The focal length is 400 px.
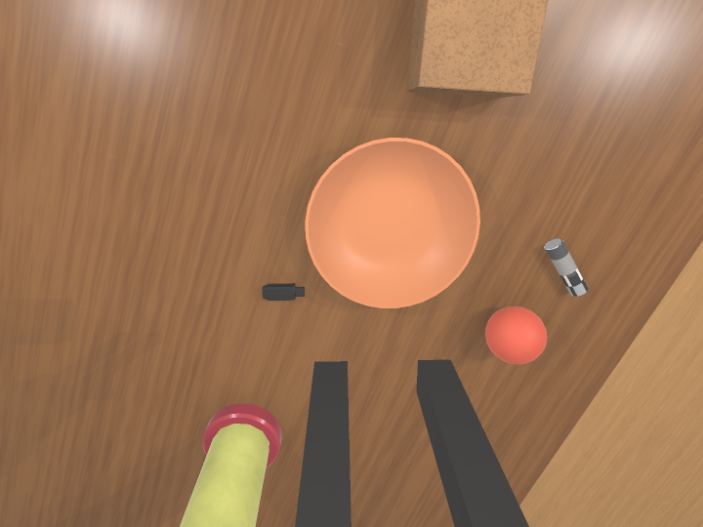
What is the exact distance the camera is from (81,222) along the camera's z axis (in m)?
0.396

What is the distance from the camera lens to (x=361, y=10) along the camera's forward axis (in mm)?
345

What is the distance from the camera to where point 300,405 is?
1.574 ft

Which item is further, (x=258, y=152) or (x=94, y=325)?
(x=94, y=325)

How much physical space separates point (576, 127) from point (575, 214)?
0.281ft

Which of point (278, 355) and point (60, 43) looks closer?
point (60, 43)

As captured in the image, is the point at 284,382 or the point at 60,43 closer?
the point at 60,43

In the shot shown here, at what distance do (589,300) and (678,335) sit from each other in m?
1.023

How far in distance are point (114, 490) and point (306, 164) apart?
477 millimetres

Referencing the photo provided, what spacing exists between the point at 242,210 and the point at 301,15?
0.590 feet

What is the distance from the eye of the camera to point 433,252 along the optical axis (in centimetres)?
41.1

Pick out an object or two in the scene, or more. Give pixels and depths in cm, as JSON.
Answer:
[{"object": "bowl", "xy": [392, 222], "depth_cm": 40.5}, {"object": "battery", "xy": [566, 266], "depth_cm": 41.3}, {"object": "plug", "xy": [282, 292], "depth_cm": 41.8}, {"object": "ball", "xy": [516, 335], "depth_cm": 39.7}]

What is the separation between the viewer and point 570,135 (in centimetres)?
38.7

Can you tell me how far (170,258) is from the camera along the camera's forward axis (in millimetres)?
412

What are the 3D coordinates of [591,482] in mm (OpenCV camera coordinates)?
(810, 740, 1367)

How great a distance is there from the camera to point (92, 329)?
1.428 ft

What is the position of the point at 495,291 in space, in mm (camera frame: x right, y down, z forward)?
(156, 30, 439)

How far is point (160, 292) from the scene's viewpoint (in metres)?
0.424
